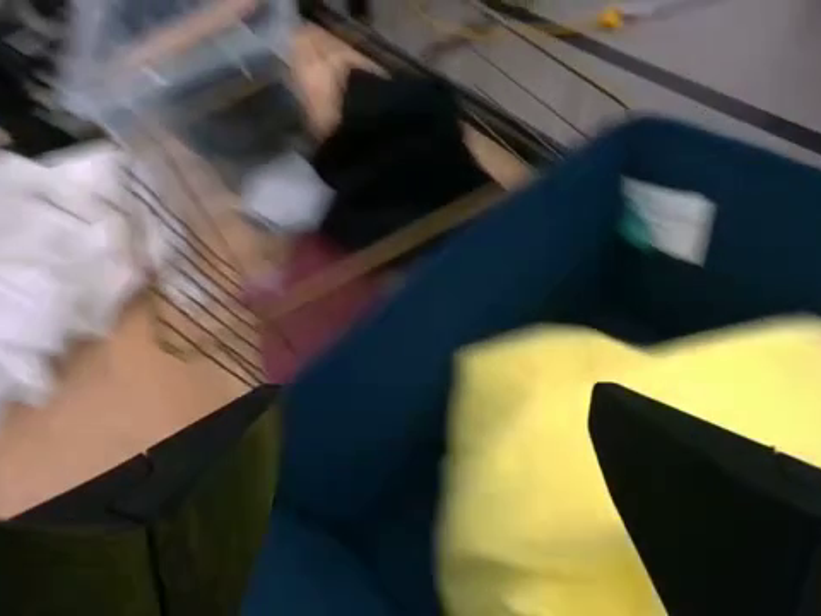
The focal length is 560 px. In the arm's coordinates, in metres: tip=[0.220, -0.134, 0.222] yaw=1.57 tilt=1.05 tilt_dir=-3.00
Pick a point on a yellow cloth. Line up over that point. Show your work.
Yellow cloth: pixel (520, 539)
Where the gripper would land: (496, 582)
Error right in the image ≈ 0.012 m
Error up in the image ≈ 0.011 m
Image right, in the arm's axes = (cos(yaw), sin(yaw)) = (cos(1.57), sin(1.57)) = (0.001, 1.000)
Image up, in the arm's axes = (-sin(yaw), cos(yaw)) = (-1.000, 0.001)
Move = error right × image right + error up × image up = 0.012 × (0.001, 1.000) + 0.011 × (-1.000, 0.001) = (-0.011, 0.012) m
New position = tip + move = (0.220, -0.134) + (-0.011, 0.012) = (0.209, -0.122) m
Length of the move = √((-0.011)² + 0.012²) = 0.016 m
Lined up already (within 0.02 m)? 0.016 < 0.02, so yes
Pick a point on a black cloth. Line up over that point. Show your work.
Black cloth: pixel (395, 161)
Where the gripper would land: (496, 582)
Error right in the image ≈ -0.025 m
Error up in the image ≈ 0.218 m
Image right, in the arm's axes = (cos(yaw), sin(yaw)) = (cos(1.57), sin(1.57)) = (0.001, 1.000)
Image up, in the arm's axes = (-sin(yaw), cos(yaw)) = (-1.000, 0.001)
Move = error right × image right + error up × image up = -0.025 × (0.001, 1.000) + 0.218 × (-1.000, 0.001) = (-0.218, -0.025) m
New position = tip + move = (0.220, -0.134) + (-0.218, -0.025) = (0.002, -0.159) m
Length of the move = √((-0.218)² + (-0.025)²) = 0.219 m
Lined up already (within 0.02 m)? 0.219 ≥ 0.02, so no
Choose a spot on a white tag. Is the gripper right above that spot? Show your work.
White tag: pixel (676, 213)
Where the gripper would land: (496, 582)
Error right in the image ≈ 0.118 m
Error up in the image ≈ 0.166 m
Image right, in the arm's axes = (cos(yaw), sin(yaw)) = (cos(1.57), sin(1.57)) = (0.001, 1.000)
Image up, in the arm's axes = (-sin(yaw), cos(yaw)) = (-1.000, 0.001)
Move = error right × image right + error up × image up = 0.118 × (0.001, 1.000) + 0.166 × (-1.000, 0.001) = (-0.166, 0.118) m
New position = tip + move = (0.220, -0.134) + (-0.166, 0.118) = (0.054, -0.016) m
Length of the move = √((-0.166)² + 0.118²) = 0.204 m
Lined up (within 0.02 m)? 0.204 ≥ 0.02, so no
